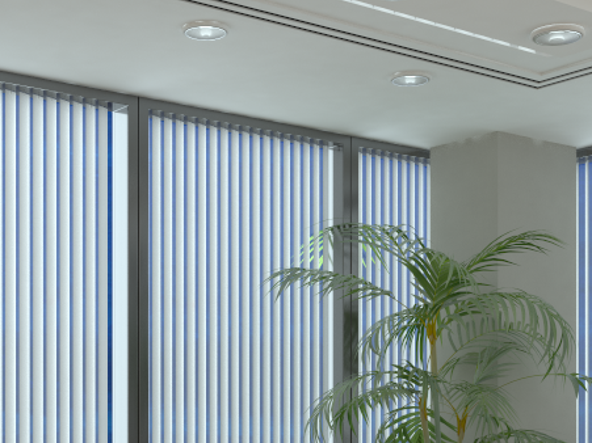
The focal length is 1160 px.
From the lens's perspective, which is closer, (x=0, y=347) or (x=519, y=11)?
(x=519, y=11)

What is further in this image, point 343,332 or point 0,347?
point 343,332

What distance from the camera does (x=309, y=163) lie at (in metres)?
7.68

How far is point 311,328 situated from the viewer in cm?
757

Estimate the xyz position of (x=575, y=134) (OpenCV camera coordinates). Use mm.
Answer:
(1812, -546, 7821)

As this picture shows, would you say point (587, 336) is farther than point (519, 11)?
Yes

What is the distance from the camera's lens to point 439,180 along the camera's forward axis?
805 centimetres

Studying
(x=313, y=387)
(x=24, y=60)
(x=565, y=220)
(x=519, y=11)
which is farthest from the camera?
(x=565, y=220)

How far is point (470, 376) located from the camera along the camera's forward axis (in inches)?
300

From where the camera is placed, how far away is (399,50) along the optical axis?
5.97 metres

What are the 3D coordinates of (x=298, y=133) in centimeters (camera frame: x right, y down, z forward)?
(1, -54, 750)

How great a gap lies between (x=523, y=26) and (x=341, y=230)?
2.76 m

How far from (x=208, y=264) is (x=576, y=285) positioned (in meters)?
2.75

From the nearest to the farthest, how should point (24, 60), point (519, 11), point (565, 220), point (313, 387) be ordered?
1. point (519, 11)
2. point (24, 60)
3. point (313, 387)
4. point (565, 220)

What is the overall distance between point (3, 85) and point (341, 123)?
2188mm

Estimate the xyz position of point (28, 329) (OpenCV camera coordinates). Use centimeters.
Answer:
(-146, 58, 625)

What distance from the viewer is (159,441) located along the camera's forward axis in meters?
6.68

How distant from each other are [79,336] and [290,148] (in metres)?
2.01

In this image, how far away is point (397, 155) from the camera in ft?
26.5

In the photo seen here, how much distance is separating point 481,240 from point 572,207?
81cm

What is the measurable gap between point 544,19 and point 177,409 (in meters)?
3.12

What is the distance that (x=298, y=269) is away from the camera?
6.88 metres

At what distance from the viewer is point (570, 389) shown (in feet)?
25.9
